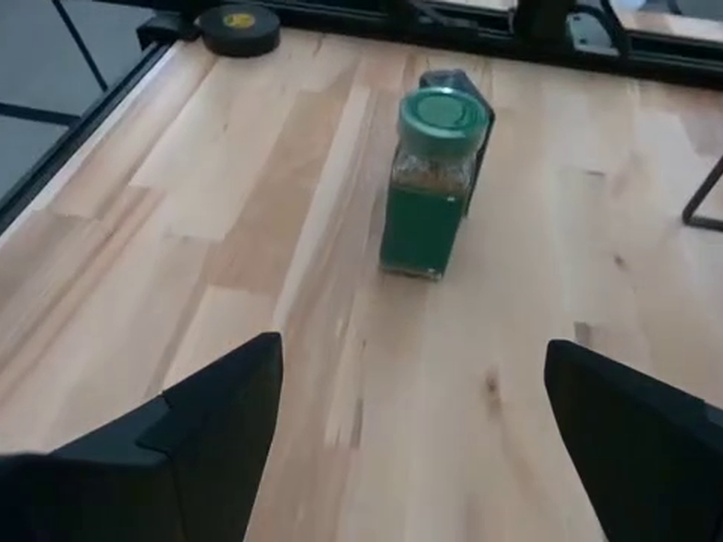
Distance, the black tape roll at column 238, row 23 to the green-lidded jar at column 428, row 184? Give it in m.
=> About 0.344 meters.
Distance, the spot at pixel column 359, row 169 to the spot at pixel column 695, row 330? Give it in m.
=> About 0.251 meters.
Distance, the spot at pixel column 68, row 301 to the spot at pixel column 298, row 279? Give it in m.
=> About 0.133 meters.
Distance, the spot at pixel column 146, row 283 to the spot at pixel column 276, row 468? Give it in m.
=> About 0.140 meters.
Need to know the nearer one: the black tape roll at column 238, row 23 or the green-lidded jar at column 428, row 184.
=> The green-lidded jar.
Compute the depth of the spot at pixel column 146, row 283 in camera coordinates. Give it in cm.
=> About 29.5 centimeters.
